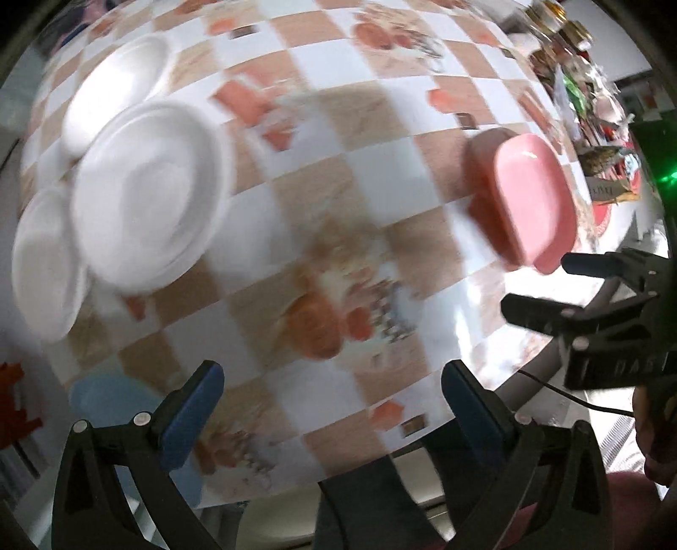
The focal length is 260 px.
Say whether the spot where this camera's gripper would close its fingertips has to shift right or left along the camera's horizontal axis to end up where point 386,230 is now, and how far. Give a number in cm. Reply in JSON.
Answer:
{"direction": "right", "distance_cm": 3.9}

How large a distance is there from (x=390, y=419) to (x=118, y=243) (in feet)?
0.892

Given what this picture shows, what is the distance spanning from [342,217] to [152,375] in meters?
0.198

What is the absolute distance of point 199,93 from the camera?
14.8 cm

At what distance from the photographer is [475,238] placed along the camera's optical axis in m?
0.197

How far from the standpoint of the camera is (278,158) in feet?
0.551

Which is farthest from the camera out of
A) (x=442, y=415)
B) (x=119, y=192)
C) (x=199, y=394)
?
(x=442, y=415)

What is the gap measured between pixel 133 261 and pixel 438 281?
0.787 ft

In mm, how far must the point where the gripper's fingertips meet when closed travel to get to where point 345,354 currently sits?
62

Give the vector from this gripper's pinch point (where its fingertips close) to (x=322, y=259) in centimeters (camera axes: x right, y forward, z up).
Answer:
(-0.8, 5.0, 5.4)

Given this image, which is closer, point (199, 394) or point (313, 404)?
point (199, 394)

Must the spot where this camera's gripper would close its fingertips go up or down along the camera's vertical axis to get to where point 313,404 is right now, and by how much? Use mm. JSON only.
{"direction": "down", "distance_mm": 59}

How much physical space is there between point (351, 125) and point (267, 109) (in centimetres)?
6.7

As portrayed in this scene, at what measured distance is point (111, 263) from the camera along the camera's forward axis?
0.149 m

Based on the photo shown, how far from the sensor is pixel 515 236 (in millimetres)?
183

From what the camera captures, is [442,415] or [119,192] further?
[442,415]

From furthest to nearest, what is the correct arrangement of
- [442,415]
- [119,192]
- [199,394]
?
[442,415], [119,192], [199,394]

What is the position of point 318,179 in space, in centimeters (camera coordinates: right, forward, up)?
(-1.1, 17.4, 7.6)

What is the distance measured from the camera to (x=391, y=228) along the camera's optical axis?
18.5 cm

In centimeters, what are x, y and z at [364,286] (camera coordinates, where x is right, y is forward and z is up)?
(2.2, 18.7, 0.0)

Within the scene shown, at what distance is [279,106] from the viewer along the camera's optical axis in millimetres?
163

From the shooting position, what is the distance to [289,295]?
18.0cm

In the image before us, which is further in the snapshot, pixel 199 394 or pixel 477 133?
pixel 477 133

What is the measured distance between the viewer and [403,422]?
0.671 ft

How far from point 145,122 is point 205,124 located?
2.23 inches

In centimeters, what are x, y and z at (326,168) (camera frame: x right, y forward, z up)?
(-0.5, 17.4, 8.5)

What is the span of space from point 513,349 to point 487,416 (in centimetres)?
20.6
